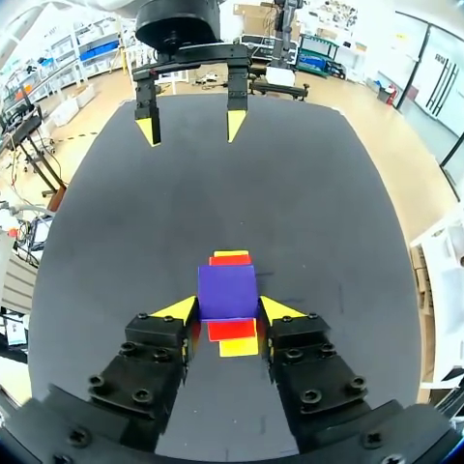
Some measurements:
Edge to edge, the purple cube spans 1.2 inches.
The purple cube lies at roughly 3.8 inches from the camera.
